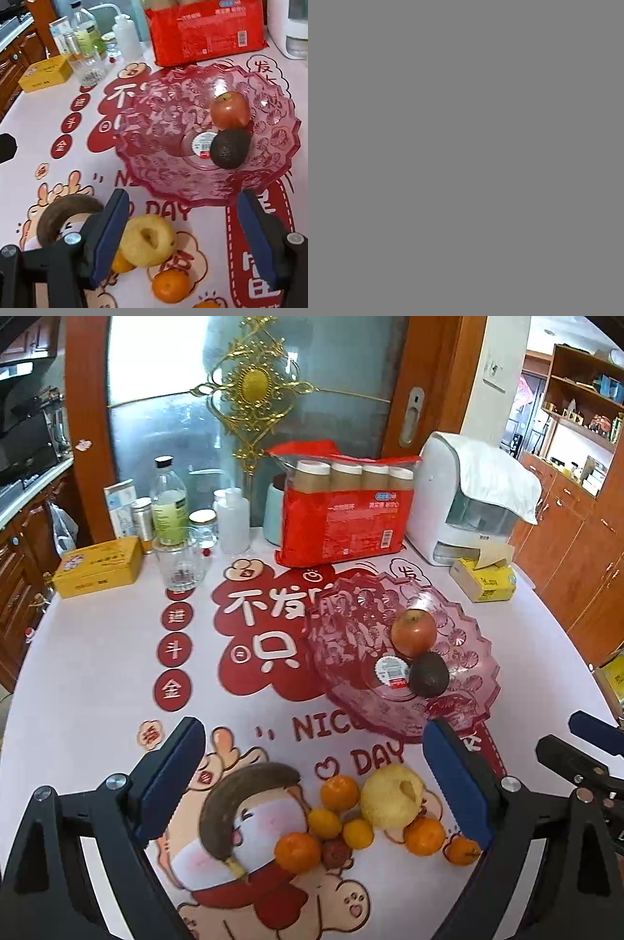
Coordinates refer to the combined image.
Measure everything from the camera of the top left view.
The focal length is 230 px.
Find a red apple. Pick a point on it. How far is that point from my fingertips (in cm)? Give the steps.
Where the fingertips would meet: pixel (184, 196), depth ≈ 12.9 cm
Red apple: pixel (230, 110), depth ≈ 35.2 cm
Ahead = object depth - fingertip depth = 35.2 - 12.9 = 22.3 cm
Right of the fingertips ≈ 7.2 cm
Down from the fingertips ≈ -7.2 cm
Distance = √(ahead² + right² + down²) = √(22.3² + 7.2² + (-7.2)²) = 24.5 cm
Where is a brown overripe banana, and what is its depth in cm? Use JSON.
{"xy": [61, 213], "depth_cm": 31.3}
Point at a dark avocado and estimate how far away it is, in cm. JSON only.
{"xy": [230, 152], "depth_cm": 31.1}
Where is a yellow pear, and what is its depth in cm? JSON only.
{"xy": [149, 241], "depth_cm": 24.7}
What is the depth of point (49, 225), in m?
0.299
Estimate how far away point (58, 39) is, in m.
0.630
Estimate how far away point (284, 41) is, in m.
0.480
